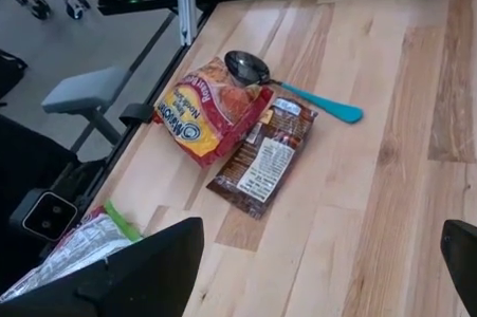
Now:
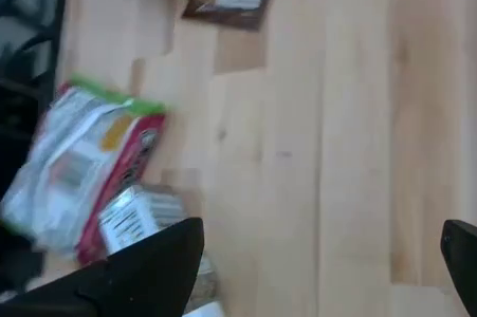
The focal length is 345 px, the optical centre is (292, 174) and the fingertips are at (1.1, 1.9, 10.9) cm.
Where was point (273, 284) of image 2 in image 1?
out of view
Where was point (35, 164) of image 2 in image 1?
[43, 273]
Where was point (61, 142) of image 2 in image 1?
[73, 262]
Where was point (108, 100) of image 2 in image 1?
[124, 235]
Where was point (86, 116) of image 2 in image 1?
[103, 246]
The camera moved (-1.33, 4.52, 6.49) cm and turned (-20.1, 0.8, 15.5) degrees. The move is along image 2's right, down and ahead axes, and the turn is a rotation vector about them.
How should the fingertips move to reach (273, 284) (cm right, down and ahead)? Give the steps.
Match in image 1: out of view, so can't triangulate
Estimated depth ≈ 22.6 cm
Right of the camera = (x - centre x) * depth / focal length = (273 - 292) * 22.6 / 345 = -1.2 cm
Down from the camera = (y - centre y) * depth / focal length = (284 - 174) * 22.6 / 345 = 7.2 cm
Offset = (right, down, depth) - fingertips = (-1.2, 7.2, 22.6) - (1.1, 1.9, 10.9) = (-2.3, 5.3, 11.7) cm
If I closed now, would that point be between the fingertips? no
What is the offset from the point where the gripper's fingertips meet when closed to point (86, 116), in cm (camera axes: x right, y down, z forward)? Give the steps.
Match in image 1: (103, 246)
Lens distortion: small
Without the rotation = (103, 246) rotated by (20.1, -0.8, -15.5) degrees = (113, 173)
Disparity in y = 173 - 116 = 57 px
Pixels from centre = 173 - 174 = -1 px
Depth = (focal length * move down - pixels from centre * move ahead) / disparity = (345 * 4.52 - (-1) * 6.49) / 57 = (1559.4 - (-6.49)) / 57 = 1565.89 / 57 = 27.5 cm
Right of the camera ≈ -16.6 cm
Down from the camera ≈ -4.6 cm
Offset = (right, down, depth) - fingertips = (-16.6, -4.6, 27.5) - (1.1, 1.9, 10.9) = (-17.7, -6.5, 16.6) cm
If I closed now, would that point be between the fingertips? no
